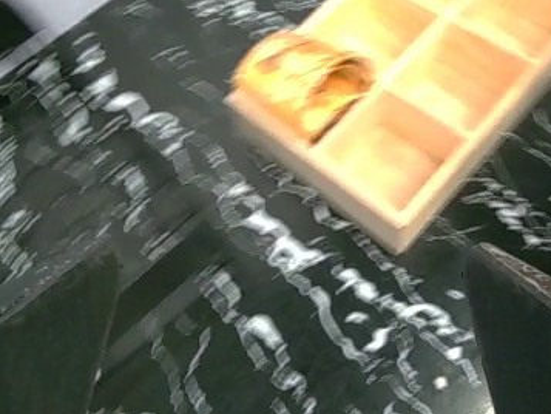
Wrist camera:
Where in the image can you see the box? Answer in JSON. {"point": [312, 150]}
From the camera, how far is the spot at (x=221, y=342)? In millimeters, please. Answer in JSON. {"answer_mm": 421}
